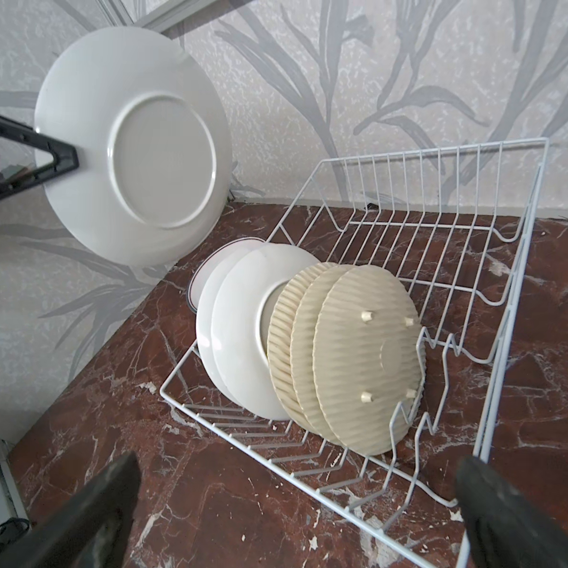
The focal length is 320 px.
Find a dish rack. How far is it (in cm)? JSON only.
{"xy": [429, 214], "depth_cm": 55.5}
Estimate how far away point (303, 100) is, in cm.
59.2
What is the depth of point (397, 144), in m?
0.55
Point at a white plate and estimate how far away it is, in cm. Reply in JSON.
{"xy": [129, 99], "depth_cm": 25.8}
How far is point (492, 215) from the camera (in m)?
0.50
